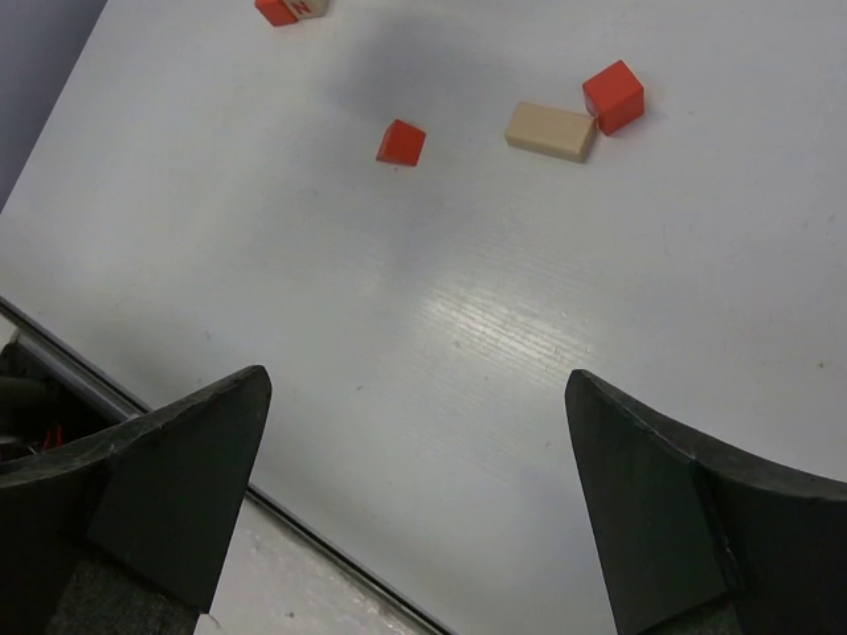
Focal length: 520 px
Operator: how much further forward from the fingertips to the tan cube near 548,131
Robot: Approximately 25 cm.
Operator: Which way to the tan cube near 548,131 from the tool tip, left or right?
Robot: Right.
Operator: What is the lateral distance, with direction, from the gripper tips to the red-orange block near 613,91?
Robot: Right by 12 cm.
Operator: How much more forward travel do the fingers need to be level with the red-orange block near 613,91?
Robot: Approximately 25 cm.
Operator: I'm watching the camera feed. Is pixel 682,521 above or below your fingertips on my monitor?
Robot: Below.
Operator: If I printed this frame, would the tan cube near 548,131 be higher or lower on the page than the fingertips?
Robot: Higher.
